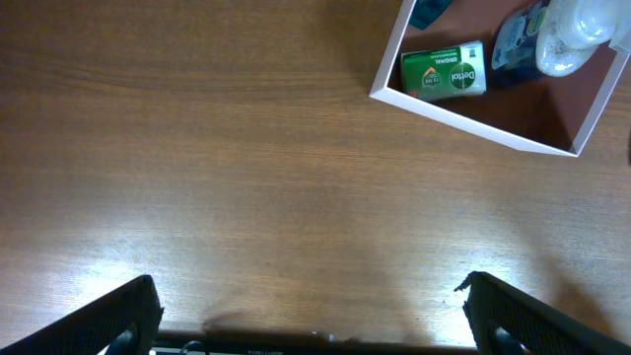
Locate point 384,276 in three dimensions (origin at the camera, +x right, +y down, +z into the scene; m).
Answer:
(0.087, 0.127, 0.411)

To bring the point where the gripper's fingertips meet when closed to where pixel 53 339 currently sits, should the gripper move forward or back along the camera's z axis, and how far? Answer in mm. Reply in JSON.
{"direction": "back", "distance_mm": 35}

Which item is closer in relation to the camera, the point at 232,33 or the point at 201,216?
the point at 232,33

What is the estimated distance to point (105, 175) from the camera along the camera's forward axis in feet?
1.317

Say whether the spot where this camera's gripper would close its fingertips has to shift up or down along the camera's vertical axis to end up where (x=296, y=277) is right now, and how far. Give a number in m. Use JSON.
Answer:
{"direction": "down", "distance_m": 0.095}

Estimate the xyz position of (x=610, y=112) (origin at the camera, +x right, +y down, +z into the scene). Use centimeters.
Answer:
(34.5, -7.6, 37.1)

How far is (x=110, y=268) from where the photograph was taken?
0.421 metres

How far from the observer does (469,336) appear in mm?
420

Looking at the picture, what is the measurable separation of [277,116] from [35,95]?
0.299m

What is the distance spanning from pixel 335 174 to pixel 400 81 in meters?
0.130

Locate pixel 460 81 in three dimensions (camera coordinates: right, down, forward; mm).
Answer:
(150, -100, 330)

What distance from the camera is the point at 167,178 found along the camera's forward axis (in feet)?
1.311

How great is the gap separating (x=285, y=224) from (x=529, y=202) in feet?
0.995

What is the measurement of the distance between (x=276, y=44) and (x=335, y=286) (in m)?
0.307

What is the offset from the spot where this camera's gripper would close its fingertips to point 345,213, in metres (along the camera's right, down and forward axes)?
(0.037, 0.010, 0.304)

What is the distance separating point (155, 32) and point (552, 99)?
47.2cm

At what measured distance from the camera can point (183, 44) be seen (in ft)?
1.227

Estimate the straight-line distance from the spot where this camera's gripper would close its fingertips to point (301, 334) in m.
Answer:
0.376

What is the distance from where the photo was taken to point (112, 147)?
0.396 metres

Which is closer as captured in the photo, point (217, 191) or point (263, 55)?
point (263, 55)

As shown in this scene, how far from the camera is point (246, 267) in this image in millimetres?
414

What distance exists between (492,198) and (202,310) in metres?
0.400

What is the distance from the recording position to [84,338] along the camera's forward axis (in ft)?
0.214

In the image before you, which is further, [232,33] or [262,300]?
[262,300]

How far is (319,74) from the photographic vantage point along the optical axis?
1.228ft
